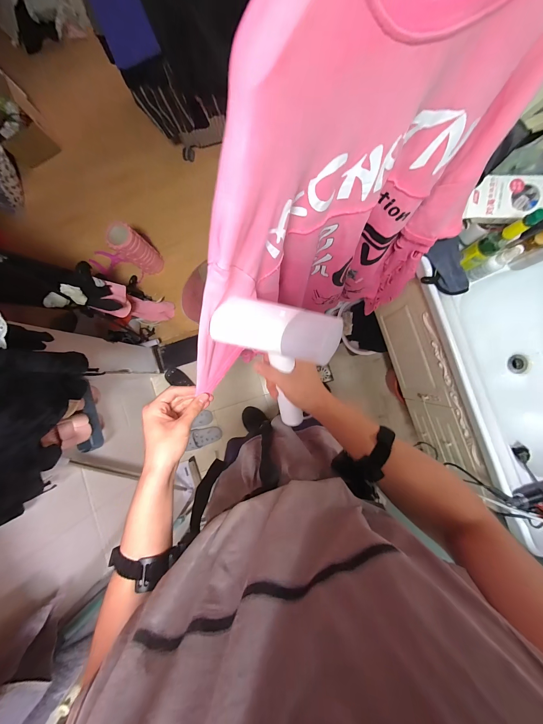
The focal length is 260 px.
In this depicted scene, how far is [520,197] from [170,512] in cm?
90.0

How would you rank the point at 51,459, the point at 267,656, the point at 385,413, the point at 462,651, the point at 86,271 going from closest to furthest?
the point at 462,651 < the point at 267,656 < the point at 51,459 < the point at 86,271 < the point at 385,413

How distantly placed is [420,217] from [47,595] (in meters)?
1.263

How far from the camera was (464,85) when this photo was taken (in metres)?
0.299

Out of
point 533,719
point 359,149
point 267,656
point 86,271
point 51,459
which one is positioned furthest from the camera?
point 86,271

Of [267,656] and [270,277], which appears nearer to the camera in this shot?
[267,656]

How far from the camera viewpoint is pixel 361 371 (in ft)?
4.930

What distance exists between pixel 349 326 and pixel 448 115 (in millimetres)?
973

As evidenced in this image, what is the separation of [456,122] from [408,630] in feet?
1.753

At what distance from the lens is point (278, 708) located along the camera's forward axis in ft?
0.545

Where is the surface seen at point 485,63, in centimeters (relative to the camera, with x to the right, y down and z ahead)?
(22.8, -31.9, 28.2)

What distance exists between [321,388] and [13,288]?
1725 millimetres

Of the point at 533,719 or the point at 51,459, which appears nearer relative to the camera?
the point at 533,719

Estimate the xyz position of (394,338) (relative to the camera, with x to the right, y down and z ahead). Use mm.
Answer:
(507, -95, 1087)

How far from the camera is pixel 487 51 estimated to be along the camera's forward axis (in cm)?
27.1

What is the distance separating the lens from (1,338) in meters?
0.502

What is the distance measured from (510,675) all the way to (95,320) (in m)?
1.614

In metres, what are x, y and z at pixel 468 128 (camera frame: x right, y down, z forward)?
(0.261, -0.309, 0.351)

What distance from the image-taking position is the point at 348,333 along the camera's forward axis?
1.286 m

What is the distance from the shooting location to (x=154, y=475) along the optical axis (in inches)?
14.19

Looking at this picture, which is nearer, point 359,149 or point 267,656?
point 267,656

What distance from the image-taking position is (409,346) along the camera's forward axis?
3.212 feet

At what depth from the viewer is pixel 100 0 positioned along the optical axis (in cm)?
98.8
